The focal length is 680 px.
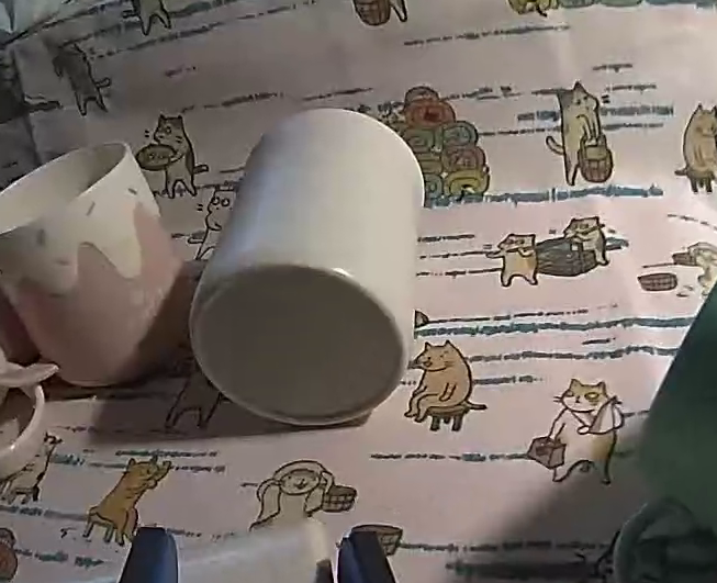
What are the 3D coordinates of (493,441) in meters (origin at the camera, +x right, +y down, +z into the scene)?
(0.046, 0.049, 0.219)

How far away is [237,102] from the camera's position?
1.219 feet

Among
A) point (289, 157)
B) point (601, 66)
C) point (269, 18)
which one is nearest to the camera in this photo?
point (289, 157)

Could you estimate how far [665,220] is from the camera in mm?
299

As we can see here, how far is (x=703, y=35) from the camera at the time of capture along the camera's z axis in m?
0.289

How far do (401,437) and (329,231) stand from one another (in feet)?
0.247

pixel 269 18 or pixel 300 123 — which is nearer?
pixel 300 123

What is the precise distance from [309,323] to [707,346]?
0.125 m

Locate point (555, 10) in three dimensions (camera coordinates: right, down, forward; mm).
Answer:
(101, -141, 308)

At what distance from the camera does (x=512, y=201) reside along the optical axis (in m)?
0.342

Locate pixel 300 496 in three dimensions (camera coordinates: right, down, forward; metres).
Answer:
(-0.019, 0.068, 0.217)

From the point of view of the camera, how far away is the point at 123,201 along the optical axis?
0.265m

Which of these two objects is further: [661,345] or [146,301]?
[146,301]

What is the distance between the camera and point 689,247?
0.278 m

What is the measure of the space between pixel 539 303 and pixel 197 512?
0.158 meters

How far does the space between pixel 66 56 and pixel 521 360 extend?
32.8 cm

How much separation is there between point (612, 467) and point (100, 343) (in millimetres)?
210

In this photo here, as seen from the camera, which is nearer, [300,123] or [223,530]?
[223,530]

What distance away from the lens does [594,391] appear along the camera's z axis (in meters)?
0.225

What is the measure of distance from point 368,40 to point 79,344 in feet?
0.690

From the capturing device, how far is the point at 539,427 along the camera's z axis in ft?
0.715

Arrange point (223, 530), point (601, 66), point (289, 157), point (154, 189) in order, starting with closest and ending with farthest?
point (223, 530)
point (289, 157)
point (601, 66)
point (154, 189)

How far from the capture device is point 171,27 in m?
0.359
